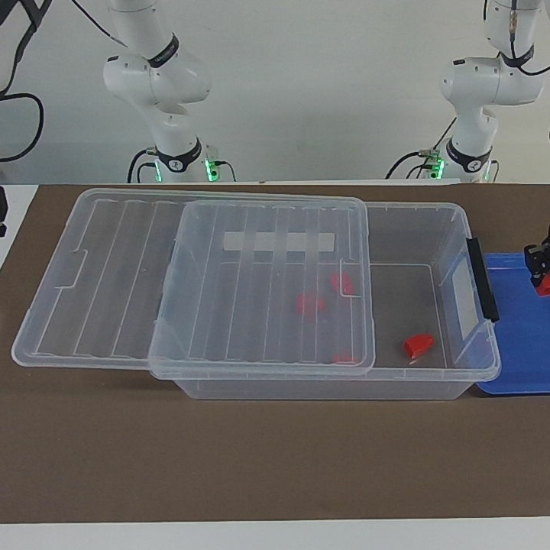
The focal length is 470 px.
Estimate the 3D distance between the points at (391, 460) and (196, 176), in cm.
92.3
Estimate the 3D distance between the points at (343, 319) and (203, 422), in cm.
33.4
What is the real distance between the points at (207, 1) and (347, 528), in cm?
149.3
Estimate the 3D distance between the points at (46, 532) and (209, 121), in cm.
145.8
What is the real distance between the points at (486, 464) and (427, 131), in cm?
138.8
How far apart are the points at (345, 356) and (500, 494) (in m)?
0.367
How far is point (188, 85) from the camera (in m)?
1.092
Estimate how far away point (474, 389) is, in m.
0.912
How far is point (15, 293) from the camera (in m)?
1.028
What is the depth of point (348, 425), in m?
0.879
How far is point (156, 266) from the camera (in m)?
0.863
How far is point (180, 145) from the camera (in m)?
1.243
